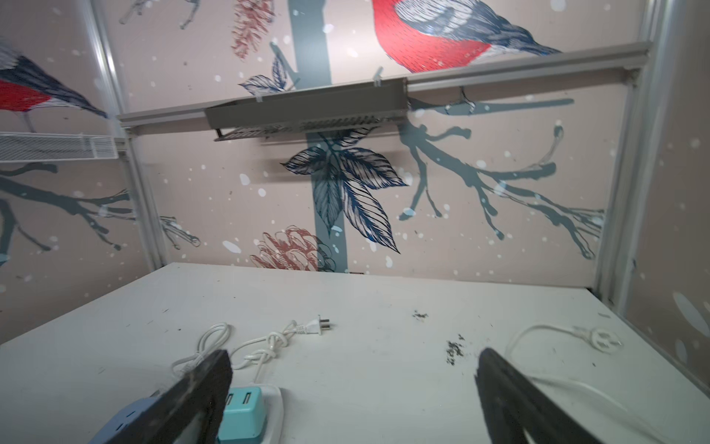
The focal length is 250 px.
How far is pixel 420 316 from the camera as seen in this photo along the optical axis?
47.2cm

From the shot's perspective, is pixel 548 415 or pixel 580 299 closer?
pixel 548 415

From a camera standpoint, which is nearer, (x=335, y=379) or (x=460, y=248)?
(x=335, y=379)

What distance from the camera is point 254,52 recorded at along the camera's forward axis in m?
0.62

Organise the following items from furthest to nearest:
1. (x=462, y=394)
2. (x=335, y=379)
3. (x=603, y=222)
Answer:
(x=603, y=222) > (x=335, y=379) > (x=462, y=394)

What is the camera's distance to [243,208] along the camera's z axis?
28.54 inches

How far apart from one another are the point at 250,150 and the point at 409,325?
1.874 ft

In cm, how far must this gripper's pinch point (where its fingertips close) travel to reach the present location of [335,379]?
30.9

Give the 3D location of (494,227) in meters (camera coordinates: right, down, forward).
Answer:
(0.322, 0.020, 0.571)

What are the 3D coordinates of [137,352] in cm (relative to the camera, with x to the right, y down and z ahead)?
(-37.4, 21.7, 42.9)

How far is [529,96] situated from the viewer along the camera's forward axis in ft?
1.63

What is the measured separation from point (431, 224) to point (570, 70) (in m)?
0.36

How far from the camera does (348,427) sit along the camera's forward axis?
29.1cm

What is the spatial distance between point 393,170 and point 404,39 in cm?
26.0

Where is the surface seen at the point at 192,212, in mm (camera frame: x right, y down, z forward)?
(-498, -17, 767)

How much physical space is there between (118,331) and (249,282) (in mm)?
251

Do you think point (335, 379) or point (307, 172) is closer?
point (335, 379)

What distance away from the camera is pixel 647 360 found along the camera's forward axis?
0.35 metres

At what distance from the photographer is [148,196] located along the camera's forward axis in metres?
0.78

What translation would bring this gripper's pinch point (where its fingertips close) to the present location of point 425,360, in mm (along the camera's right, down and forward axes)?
(107, 150, 279)

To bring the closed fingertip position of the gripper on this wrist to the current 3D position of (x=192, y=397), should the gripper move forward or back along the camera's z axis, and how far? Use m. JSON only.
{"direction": "back", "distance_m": 0.022}

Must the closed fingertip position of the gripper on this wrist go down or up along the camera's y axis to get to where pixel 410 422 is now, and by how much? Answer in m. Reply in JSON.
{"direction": "down", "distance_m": 0.174}

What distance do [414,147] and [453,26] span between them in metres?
0.23

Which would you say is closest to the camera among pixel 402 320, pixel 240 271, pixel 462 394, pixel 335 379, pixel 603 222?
pixel 462 394

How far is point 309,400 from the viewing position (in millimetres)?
326

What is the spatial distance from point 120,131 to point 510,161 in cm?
102.9

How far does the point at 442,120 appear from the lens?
0.55 meters
